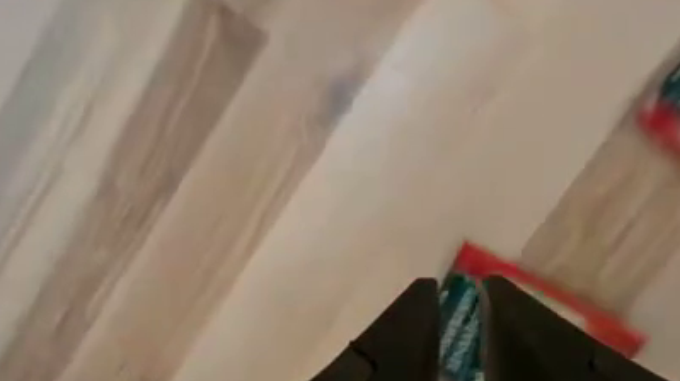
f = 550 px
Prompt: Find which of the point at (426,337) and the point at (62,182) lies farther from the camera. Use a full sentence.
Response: Of the point at (426,337) and the point at (62,182), the more remote from the camera is the point at (62,182).

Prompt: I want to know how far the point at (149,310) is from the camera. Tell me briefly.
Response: The camera is separated from the point at (149,310) by 25cm.

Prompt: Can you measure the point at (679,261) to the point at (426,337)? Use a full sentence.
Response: Between the point at (679,261) and the point at (426,337), the distance is 17cm.

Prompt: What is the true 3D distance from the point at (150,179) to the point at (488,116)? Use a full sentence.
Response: Measured point to point, the point at (150,179) and the point at (488,116) are 14cm apart.

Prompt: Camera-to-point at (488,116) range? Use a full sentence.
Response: The camera sees the point at (488,116) at a depth of 21cm.

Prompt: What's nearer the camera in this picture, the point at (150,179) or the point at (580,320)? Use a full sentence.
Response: Looking at the point at (150,179) and the point at (580,320), the camera sits closer to the point at (580,320).

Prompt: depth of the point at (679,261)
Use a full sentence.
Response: From where the picture was taken, the point at (679,261) is about 19cm away.

